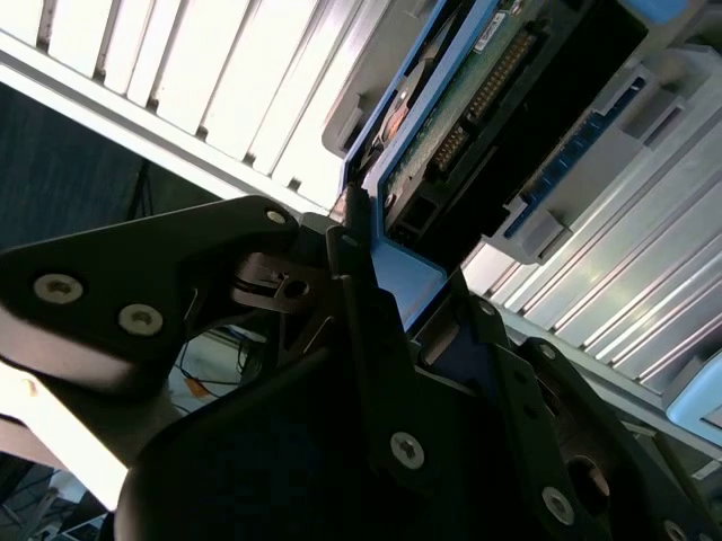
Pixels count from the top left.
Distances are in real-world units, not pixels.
how far the point at column 123, row 419 from the point at column 238, row 423
Answer:
18 mm
What depth does the camera see the point at column 697, row 147 at?
(A) 330 mm
(B) 858 mm
(C) 532 mm
Answer:
(A) 330 mm
Tell me if the point at column 123, row 419 is beyond 100 mm from the camera.
(A) Yes
(B) No
Answer:
(B) No
What distance is the point at column 413, row 121 from the camera at?
(A) 94 mm
(B) 154 mm
(C) 253 mm
Answer:
(B) 154 mm
At what distance from the camera does the point at column 121, row 338 appear?
(A) 27 mm
(B) 17 mm
(C) 42 mm
(D) 67 mm
Answer:
(D) 67 mm
